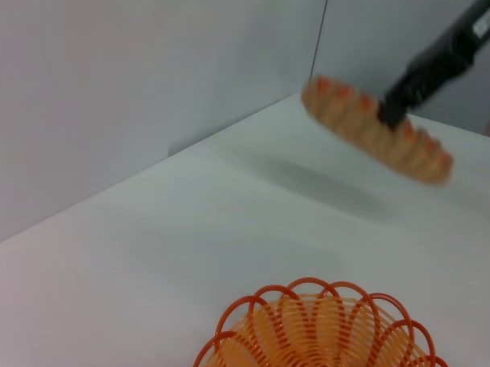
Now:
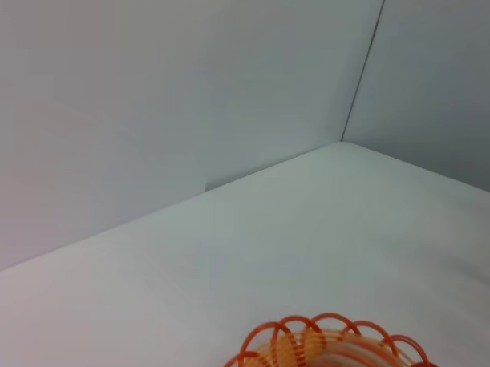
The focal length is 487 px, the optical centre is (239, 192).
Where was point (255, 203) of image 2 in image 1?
[225, 163]
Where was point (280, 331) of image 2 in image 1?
[255, 304]
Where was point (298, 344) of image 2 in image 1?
[276, 314]
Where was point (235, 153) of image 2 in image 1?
[199, 111]
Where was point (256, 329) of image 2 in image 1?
[230, 307]
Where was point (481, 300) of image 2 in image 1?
[459, 242]
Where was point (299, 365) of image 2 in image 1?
[278, 336]
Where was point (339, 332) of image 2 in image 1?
[317, 296]
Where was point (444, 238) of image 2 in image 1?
[419, 179]
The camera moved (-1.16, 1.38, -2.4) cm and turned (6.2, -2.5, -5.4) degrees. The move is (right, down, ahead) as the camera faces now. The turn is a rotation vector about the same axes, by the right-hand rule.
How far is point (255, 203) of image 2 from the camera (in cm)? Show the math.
Match in image 1: (225, 163)
Lens distortion: small
Without the rotation = (225, 163) rotated by (-6.2, 2.5, 5.4) degrees = (247, 215)
Parallax in y = 215 − 203 = 12 px
Pixels from centre = 215 − 192 = 23 px
Depth = (focal length × move down − pixels from centre × move ahead) / parallax = (487 × 1.38 − 23 × (-2.4)) / 12 = (672.06 − (-55.2)) / 12 = 727.26 / 12 = 60.6 cm
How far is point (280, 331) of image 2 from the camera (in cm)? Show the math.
Match in image 1: (255, 304)
Lens distortion: small
Without the rotation = (255, 304) rotated by (-6.2, 2.5, 5.4) degrees = (264, 363)
Parallax in y = 363 − 331 = 32 px
Pixels from centre = 363 − 192 = 171 px
Depth = (focal length × move down − pixels from centre × move ahead) / parallax = (487 × 1.38 − 171 × (-2.4)) / 32 = (672.06 − (-410.4)) / 32 = 1082.46 / 32 = 33.8 cm
